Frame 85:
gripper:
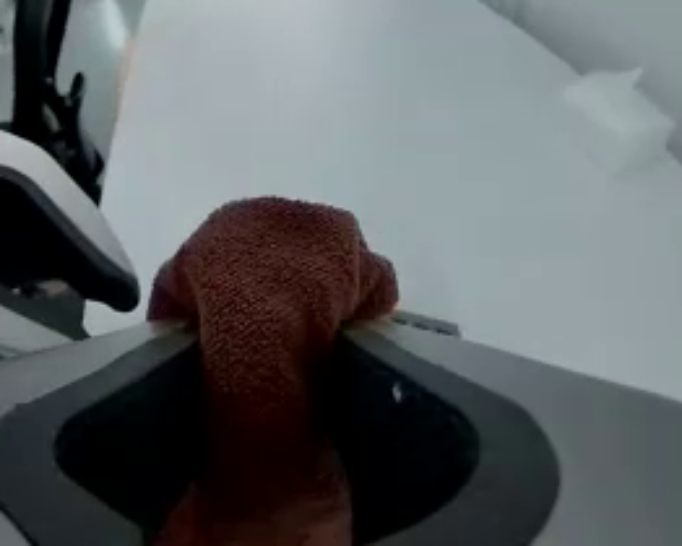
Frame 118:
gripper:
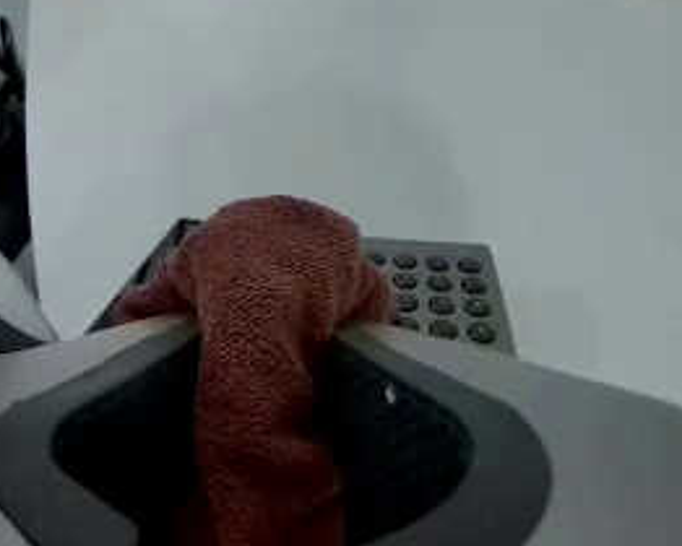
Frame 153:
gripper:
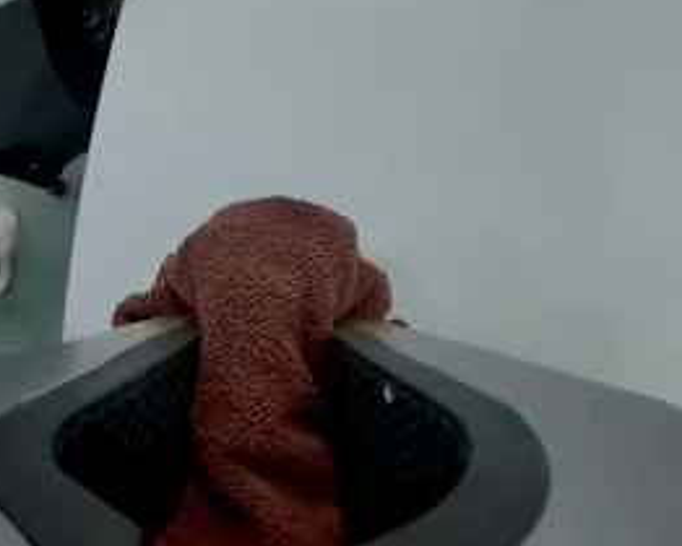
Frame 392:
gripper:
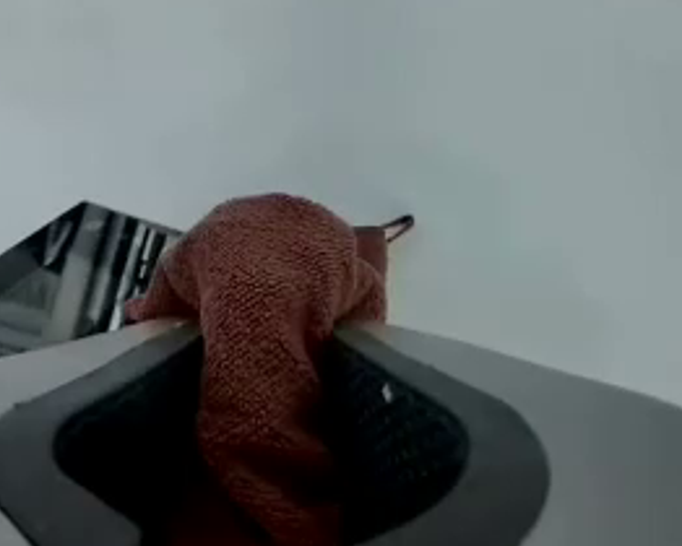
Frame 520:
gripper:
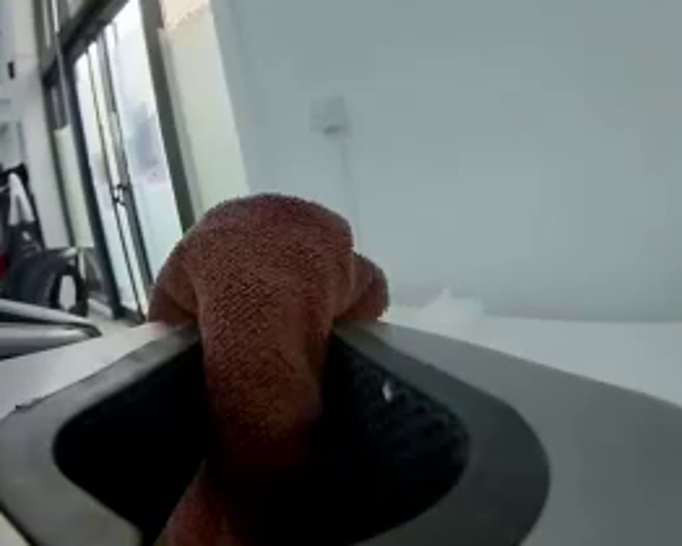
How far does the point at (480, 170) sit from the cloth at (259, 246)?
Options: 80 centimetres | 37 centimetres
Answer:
80 centimetres
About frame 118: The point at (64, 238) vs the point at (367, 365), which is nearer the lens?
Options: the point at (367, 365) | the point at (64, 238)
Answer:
the point at (367, 365)
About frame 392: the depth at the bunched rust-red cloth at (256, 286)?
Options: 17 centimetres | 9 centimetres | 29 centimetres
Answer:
9 centimetres
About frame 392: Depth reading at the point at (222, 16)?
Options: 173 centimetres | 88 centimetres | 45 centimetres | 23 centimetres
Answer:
23 centimetres
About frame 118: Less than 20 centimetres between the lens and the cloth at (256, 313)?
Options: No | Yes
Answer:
Yes
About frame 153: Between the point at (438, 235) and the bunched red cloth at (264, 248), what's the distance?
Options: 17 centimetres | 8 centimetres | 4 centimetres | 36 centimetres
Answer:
8 centimetres
